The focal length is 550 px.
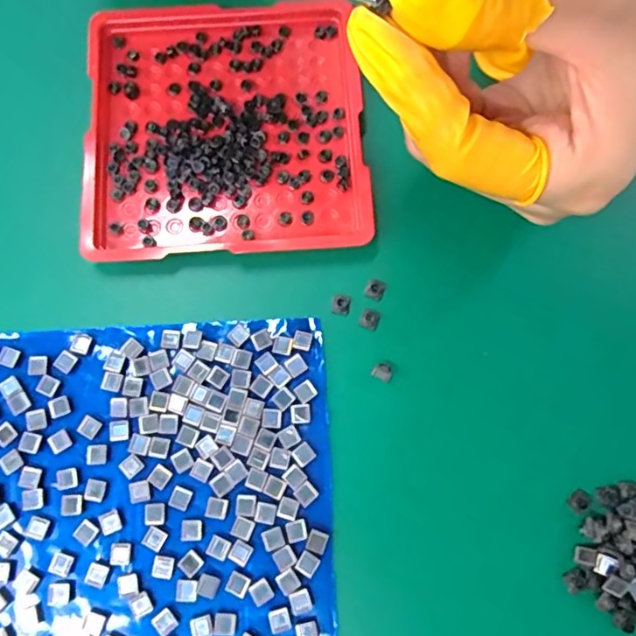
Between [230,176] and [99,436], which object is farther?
[230,176]

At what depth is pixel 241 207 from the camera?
0.20m

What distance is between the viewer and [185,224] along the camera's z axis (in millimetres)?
198

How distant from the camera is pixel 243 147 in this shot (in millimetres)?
202

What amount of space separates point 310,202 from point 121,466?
110 mm

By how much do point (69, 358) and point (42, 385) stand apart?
0.47 inches

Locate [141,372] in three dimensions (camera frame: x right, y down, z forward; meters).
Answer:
(-0.059, 0.018, 0.184)

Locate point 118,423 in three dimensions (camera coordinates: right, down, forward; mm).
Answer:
(-65, 34, 181)

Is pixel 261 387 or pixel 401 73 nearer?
pixel 401 73

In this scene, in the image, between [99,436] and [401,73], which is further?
[99,436]

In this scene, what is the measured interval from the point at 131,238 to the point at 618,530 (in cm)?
18.5

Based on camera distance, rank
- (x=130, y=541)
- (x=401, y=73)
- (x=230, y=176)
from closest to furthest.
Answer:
1. (x=401, y=73)
2. (x=130, y=541)
3. (x=230, y=176)

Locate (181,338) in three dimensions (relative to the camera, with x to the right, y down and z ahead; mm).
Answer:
(-46, 7, 186)

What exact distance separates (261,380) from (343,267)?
49 millimetres

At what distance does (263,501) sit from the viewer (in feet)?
0.58

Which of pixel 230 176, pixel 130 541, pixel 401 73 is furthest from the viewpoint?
pixel 230 176

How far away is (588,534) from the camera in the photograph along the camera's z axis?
17.4 cm

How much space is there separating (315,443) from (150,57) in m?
0.16

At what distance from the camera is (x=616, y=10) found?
0.14 m

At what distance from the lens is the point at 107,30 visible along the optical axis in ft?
0.69

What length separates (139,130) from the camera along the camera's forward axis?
0.21 metres

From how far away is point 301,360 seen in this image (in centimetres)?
18.4

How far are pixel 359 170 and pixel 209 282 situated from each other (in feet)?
0.22
